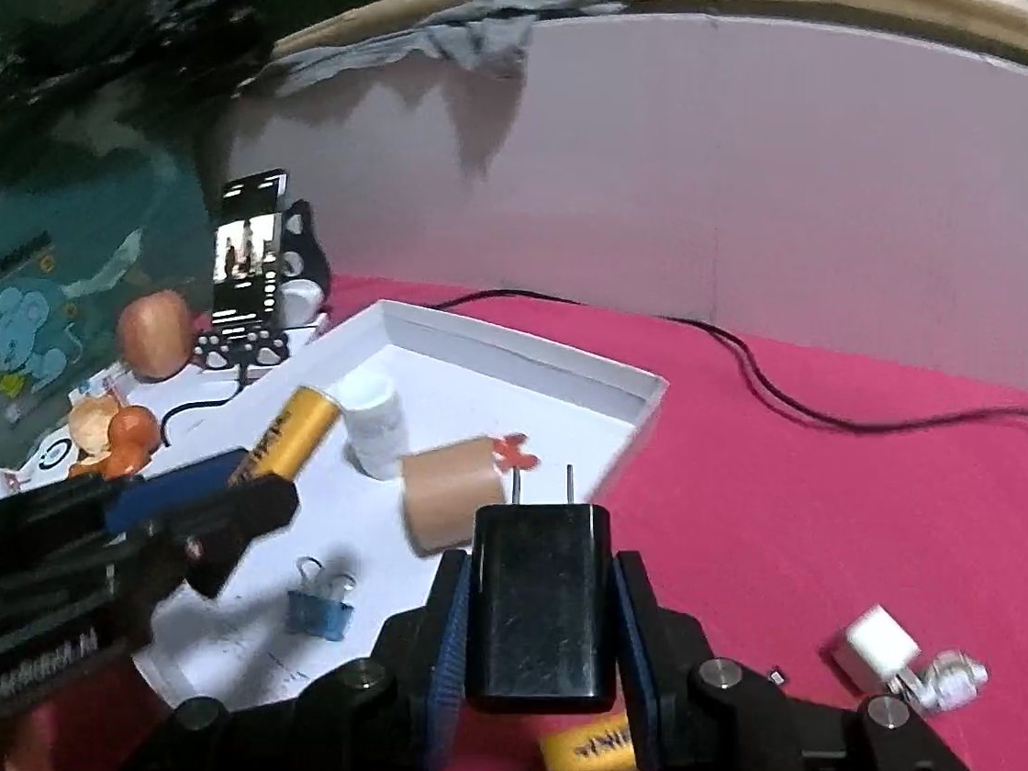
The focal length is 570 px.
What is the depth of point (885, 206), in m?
0.32
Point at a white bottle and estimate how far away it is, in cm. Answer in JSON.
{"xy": [377, 423], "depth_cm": 30.5}
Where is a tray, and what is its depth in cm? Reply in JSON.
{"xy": [639, 386], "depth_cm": 34.0}
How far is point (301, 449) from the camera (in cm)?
17.1
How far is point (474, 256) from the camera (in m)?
0.50
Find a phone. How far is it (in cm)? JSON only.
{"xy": [249, 258], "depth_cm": 43.4}
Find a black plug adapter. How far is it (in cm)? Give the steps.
Pixel: (542, 607)
Opposite edges: (472, 591), (608, 591)
Apparent size = 608 - 472 = 136 px
True size ≈ 2.7 cm
Depth = focal length · true size / apparent size = 570 · 2.7 / 136 = 11.3 cm
